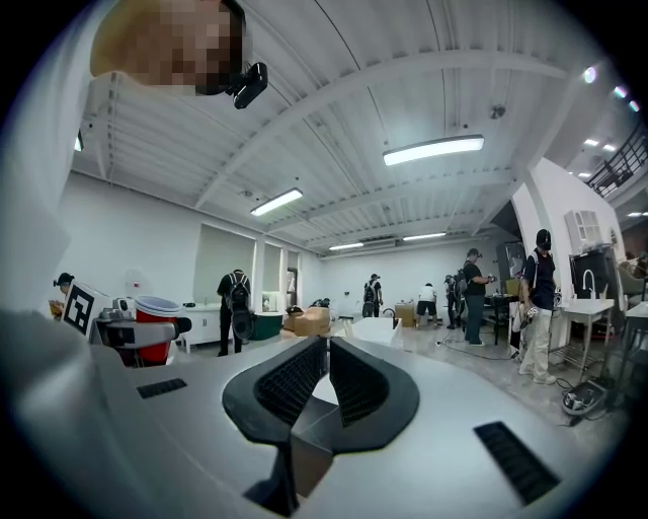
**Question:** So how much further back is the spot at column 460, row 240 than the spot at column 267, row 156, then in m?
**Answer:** Approx. 1.94 metres

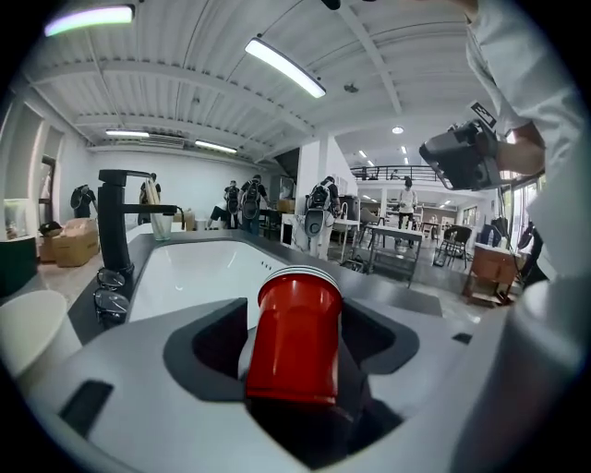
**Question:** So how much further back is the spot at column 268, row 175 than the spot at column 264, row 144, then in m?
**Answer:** Approx. 1.17 metres

